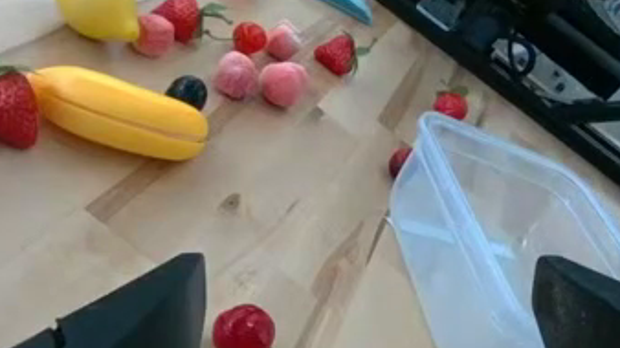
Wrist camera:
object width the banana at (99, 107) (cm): 3.7
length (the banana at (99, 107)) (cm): 10.3
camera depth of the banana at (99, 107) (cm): 32.9
